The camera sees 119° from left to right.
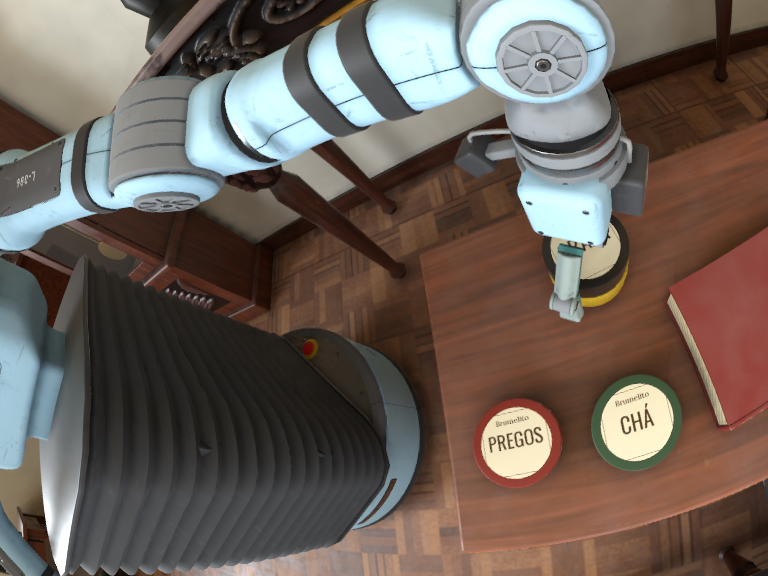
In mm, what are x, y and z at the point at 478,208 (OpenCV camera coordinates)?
(268, -225, 1006)

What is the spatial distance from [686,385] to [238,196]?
127.9 centimetres

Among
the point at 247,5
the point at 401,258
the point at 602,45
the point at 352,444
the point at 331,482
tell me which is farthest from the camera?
the point at 401,258

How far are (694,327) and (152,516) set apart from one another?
55.7 cm

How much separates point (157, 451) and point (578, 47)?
1.447 feet

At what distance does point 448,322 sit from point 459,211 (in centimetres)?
69.5

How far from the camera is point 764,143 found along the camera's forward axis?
0.797ft

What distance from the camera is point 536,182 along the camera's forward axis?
0.187 metres

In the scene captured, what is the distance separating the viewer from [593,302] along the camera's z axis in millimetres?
316

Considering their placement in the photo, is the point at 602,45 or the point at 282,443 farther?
the point at 282,443

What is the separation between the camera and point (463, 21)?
4.29 inches

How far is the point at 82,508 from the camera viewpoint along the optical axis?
0.225 metres

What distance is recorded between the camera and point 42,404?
330mm

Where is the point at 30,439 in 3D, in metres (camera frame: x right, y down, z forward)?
(-2.210, 0.947, 1.405)

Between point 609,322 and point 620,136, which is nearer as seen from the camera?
point 620,136

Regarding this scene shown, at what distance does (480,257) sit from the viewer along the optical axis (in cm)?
41.7

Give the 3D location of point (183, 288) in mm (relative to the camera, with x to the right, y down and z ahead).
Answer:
(-696, 2, 1153)

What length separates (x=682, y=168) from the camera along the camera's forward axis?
12.02 inches

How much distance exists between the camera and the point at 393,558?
0.762m

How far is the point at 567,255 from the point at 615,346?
0.141 meters

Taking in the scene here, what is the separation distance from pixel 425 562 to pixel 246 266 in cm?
115.0

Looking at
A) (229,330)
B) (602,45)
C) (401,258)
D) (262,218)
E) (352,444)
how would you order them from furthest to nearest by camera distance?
1. (262,218)
2. (401,258)
3. (229,330)
4. (352,444)
5. (602,45)

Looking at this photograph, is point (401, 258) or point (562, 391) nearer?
point (562, 391)
